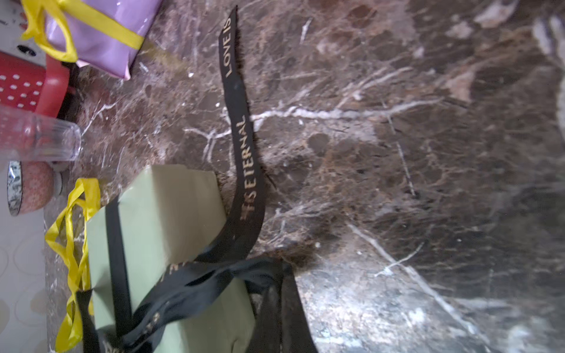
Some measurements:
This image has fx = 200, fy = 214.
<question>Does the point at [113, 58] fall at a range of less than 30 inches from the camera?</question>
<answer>yes</answer>
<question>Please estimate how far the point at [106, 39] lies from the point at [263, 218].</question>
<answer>approximately 11 inches</answer>
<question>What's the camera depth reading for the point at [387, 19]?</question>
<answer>approximately 5 inches</answer>
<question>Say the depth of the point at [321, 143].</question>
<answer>approximately 6 inches</answer>
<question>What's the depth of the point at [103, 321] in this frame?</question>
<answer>approximately 7 inches</answer>
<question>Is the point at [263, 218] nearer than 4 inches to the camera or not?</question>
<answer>no</answer>
